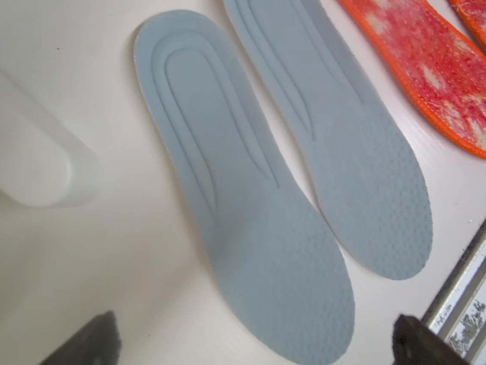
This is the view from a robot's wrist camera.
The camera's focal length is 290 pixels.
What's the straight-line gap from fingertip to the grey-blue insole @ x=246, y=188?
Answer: About 10.8 cm.
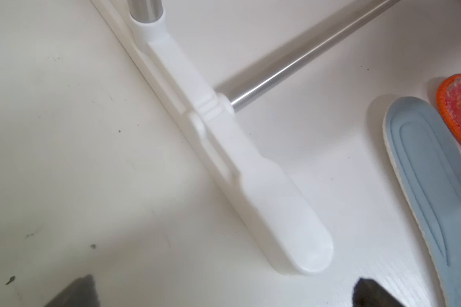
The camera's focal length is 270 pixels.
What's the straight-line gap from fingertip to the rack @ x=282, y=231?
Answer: About 6.8 cm.
